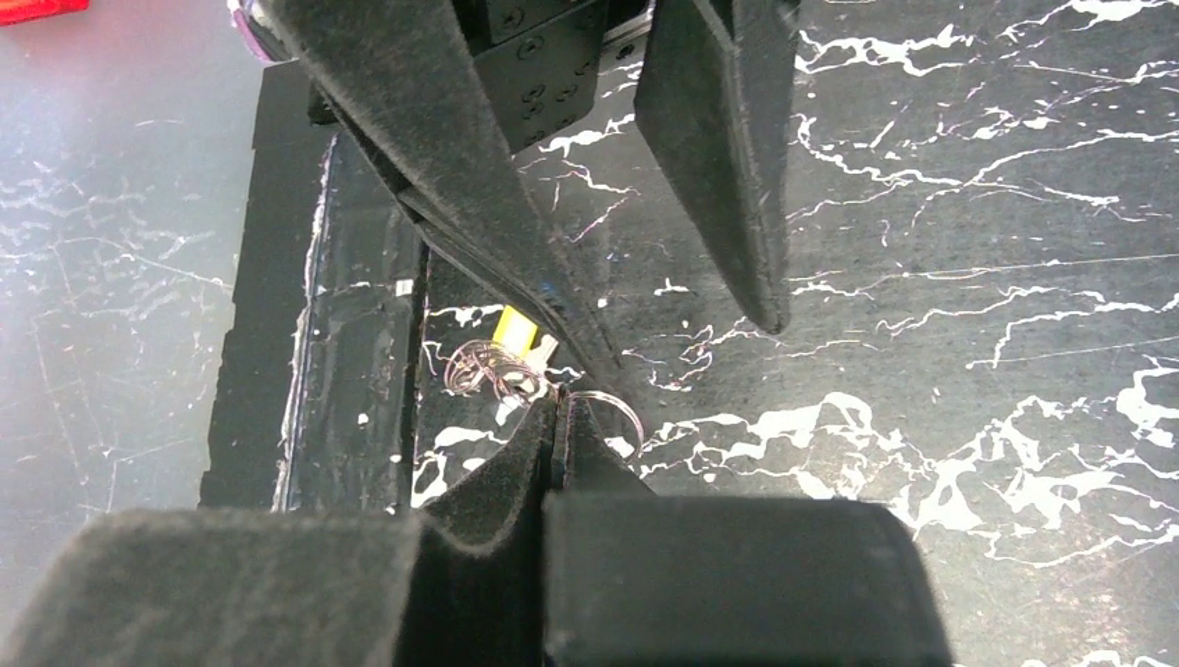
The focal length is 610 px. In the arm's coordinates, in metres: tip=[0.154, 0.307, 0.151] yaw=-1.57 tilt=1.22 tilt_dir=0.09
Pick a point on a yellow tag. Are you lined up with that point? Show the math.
Yellow tag: at (513, 336)
Spot straight below the gripper: (640, 472)
Offset right in the image ≈ -0.060 m
Offset up in the image ≈ 0.069 m
Image right, in the arm's axes = (cos(yaw), sin(yaw)) = (cos(-1.57), sin(-1.57)) = (0.001, -1.000)
Image up, in the arm's axes = (-sin(yaw), cos(yaw)) = (1.000, 0.001)
Move = offset right × image right + offset up × image up = -0.060 × (0.001, -1.000) + 0.069 × (1.000, 0.001) = (0.069, 0.060) m
Goal = tip + move = (0.154, 0.307) + (0.069, 0.060) = (0.223, 0.367) m
Distance to move = √(0.069² + 0.060²) = 0.091 m
Lined up (within 0.02 m)? 0.091 ≥ 0.02, so no
